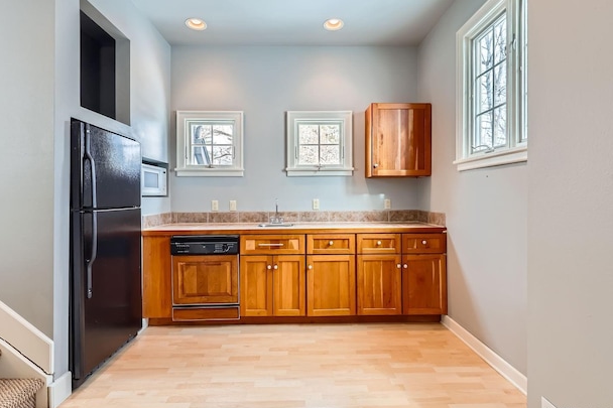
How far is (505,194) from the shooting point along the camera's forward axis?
2181mm

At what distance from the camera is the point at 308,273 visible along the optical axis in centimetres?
307

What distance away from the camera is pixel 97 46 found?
2.78 meters

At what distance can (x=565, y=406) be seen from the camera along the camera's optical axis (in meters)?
1.16

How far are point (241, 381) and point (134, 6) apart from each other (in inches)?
124

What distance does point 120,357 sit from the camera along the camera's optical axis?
2.47 metres

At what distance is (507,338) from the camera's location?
2.17 metres

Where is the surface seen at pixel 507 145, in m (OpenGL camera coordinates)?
(1.33, 0.39, -2.19)

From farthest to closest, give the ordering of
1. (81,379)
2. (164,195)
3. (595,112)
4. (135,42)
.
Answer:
(164,195) → (135,42) → (81,379) → (595,112)

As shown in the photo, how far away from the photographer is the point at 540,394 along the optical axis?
127 cm

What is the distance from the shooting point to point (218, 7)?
9.56 feet

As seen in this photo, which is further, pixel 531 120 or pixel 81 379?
pixel 81 379

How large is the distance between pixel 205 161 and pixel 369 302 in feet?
7.47

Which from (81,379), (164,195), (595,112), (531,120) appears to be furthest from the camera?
(164,195)

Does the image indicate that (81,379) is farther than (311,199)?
No

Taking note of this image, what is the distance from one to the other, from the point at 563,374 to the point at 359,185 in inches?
105

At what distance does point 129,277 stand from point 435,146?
9.91 feet

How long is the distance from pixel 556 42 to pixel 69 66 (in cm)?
249

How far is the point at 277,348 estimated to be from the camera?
261cm

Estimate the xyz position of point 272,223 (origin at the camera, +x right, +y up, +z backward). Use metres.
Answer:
(-0.37, -0.21, -3.57)

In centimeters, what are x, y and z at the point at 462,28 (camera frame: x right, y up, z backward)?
(127, 143, -272)

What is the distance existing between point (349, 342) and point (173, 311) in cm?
160

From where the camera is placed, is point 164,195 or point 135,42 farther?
point 164,195
